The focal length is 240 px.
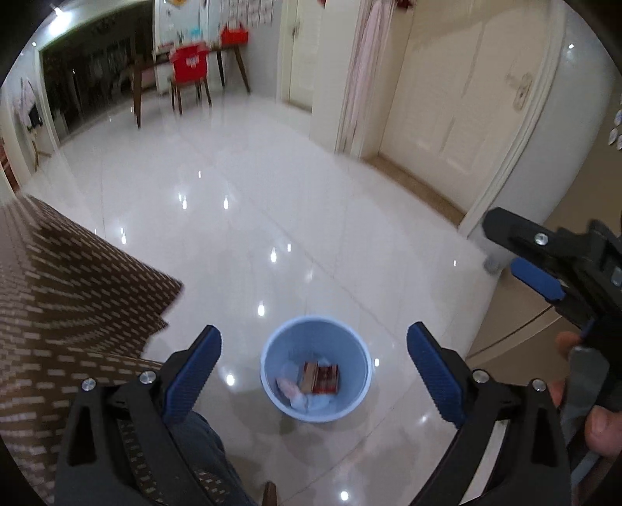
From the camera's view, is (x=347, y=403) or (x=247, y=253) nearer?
(x=347, y=403)

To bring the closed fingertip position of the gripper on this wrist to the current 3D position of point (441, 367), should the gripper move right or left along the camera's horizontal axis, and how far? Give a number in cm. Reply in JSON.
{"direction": "right", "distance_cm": 5.0}

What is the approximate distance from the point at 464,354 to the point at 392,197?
2.968 feet

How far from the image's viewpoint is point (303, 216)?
1099mm

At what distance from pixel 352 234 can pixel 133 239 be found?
1.060 meters

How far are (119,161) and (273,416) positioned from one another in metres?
2.117

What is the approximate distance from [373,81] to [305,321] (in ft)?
4.336

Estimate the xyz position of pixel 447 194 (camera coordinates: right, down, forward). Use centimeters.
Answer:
(89.7, -43.7, 137.1)

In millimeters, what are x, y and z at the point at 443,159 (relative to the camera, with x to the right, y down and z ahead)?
(830, -641, 1259)

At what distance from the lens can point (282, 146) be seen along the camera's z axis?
152.1cm

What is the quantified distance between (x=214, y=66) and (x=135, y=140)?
195.1 centimetres

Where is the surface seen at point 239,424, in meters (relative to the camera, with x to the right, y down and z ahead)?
(-0.215, 0.481, 0.563)

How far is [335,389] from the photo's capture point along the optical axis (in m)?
0.607

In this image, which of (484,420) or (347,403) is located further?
(347,403)

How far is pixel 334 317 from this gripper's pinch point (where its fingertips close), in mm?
708

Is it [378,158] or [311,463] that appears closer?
[311,463]

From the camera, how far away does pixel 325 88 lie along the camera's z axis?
4.083 ft

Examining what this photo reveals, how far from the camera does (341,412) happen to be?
40.6cm

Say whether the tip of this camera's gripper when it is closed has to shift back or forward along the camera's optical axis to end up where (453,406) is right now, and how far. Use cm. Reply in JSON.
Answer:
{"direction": "back", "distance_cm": 6.9}

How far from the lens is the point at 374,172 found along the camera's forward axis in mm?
1430

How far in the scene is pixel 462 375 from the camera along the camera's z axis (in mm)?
67

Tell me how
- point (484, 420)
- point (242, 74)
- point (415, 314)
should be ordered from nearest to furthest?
1. point (484, 420)
2. point (415, 314)
3. point (242, 74)

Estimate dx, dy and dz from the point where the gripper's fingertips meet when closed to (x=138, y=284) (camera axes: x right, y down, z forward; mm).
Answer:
(-180, -10, 70)

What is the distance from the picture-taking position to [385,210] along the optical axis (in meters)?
1.203

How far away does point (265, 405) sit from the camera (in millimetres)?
611

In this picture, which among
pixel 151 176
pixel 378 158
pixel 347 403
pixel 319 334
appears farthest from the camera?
pixel 378 158

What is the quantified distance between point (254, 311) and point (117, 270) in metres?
0.643
